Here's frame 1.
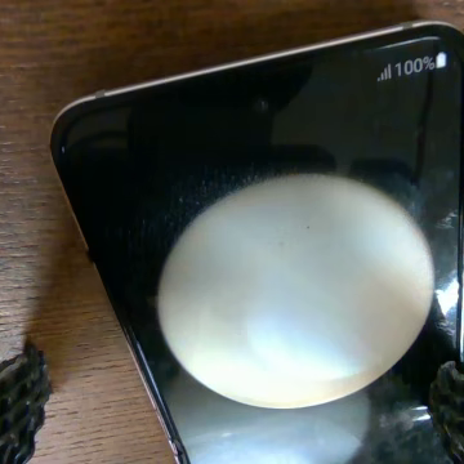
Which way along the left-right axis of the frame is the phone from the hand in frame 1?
right

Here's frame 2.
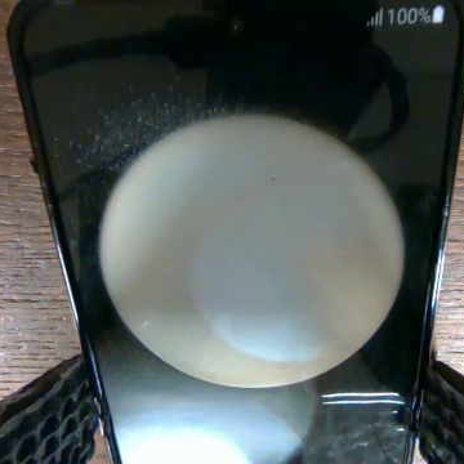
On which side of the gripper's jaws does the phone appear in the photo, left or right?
left

